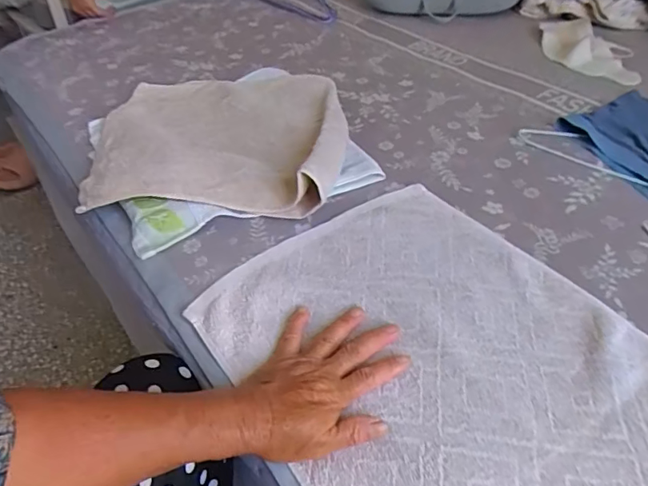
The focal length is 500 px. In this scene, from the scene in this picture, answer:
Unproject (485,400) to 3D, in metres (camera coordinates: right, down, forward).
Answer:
(0.135, 0.133, 0.422)

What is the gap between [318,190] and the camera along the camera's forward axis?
57.8 centimetres

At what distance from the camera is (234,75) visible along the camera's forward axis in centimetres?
88.7

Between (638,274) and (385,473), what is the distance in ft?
1.10

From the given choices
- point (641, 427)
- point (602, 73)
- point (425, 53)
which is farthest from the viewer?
point (425, 53)

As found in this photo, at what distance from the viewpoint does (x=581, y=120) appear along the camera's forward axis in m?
0.71

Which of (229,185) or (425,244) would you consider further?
(229,185)

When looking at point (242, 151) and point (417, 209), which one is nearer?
point (417, 209)

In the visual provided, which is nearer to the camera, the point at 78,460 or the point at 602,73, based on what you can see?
the point at 78,460

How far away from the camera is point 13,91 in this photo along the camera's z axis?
929mm

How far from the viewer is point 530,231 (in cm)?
56.7

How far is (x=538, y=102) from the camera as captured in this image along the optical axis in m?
0.78

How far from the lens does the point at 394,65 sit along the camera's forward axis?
0.90m

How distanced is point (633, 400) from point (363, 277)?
25.7 centimetres

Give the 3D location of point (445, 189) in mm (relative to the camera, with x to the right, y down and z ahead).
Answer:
(153, -68, 633)

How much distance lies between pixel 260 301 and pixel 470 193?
0.975 feet

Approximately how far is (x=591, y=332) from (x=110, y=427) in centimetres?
41.2

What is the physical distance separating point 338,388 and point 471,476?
0.399ft

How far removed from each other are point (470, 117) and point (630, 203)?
0.26m

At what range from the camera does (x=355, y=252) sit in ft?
1.81

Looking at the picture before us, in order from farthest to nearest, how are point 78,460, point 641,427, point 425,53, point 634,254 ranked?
point 425,53
point 634,254
point 641,427
point 78,460

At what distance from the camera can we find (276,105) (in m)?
0.74

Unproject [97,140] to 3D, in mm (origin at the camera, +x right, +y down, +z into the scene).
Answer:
(-336, -152, 746)
